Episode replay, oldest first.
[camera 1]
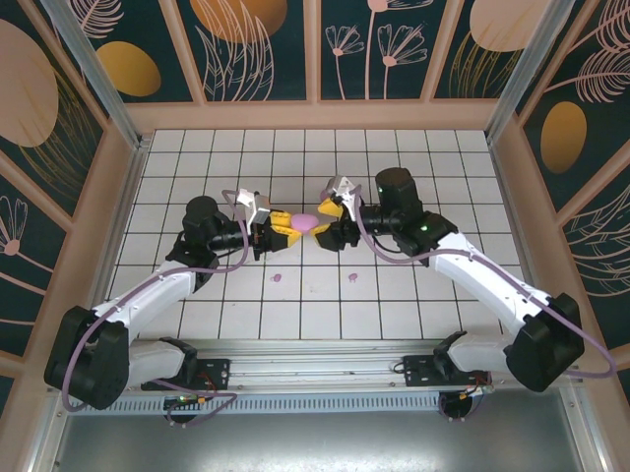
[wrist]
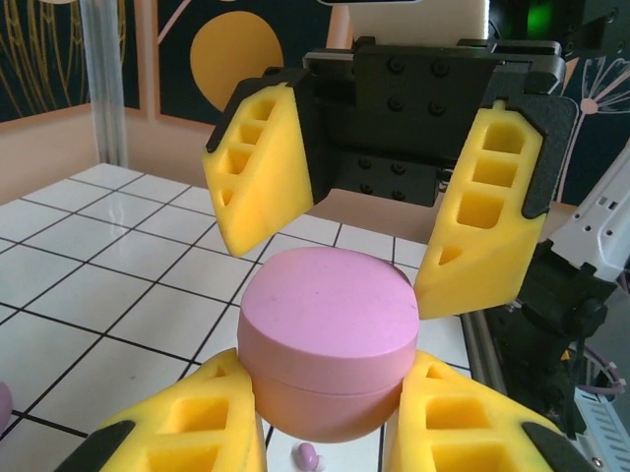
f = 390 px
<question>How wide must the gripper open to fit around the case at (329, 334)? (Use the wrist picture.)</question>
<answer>About 3.6 centimeters, judging by the image.</answer>
